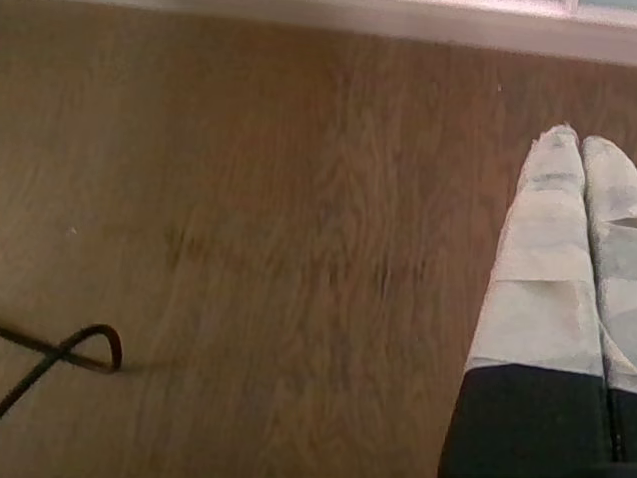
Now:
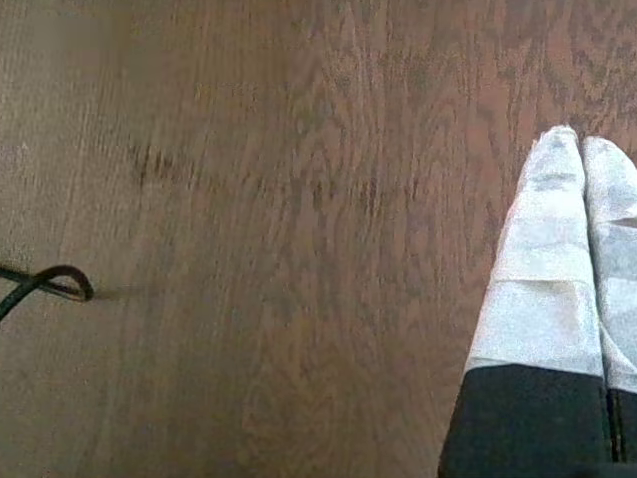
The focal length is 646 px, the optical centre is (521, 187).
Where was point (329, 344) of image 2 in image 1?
[337, 416]
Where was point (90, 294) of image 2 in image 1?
[118, 363]
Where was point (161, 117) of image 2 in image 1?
[198, 206]
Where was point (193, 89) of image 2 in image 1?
[229, 182]
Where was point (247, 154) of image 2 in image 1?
[272, 238]
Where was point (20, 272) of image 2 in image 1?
[53, 346]
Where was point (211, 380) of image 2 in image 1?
[222, 452]
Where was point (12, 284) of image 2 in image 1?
[43, 356]
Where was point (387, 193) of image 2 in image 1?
[397, 274]
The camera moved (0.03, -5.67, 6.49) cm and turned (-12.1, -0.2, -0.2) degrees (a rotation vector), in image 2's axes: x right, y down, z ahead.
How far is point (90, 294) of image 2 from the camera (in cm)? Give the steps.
In image 1: (118, 363)
Lens distortion: too large to triangulate
Depth ≈ 57.9 cm
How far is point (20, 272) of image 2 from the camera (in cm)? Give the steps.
In image 1: (53, 346)
Lens distortion: too large to triangulate
Depth ≈ 57.9 cm
